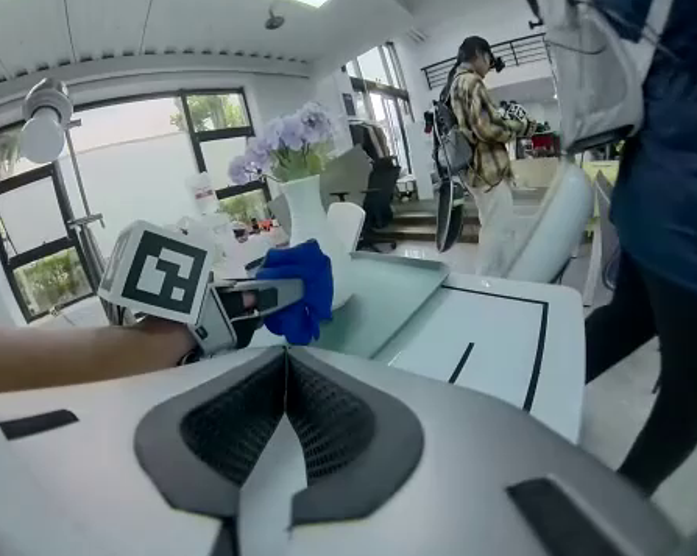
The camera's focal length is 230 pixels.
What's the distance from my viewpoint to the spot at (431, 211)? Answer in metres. Somewhere near 2.90 m.
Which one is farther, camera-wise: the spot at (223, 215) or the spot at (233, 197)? The spot at (233, 197).
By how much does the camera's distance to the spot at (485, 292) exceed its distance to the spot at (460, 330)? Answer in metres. I'd say 0.05 m.
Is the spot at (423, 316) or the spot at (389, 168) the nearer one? The spot at (423, 316) sits closer.
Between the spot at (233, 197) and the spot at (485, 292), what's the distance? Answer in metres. 3.34 m or so.
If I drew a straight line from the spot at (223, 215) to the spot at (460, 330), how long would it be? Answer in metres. Roughly 2.51 m in a straight line.
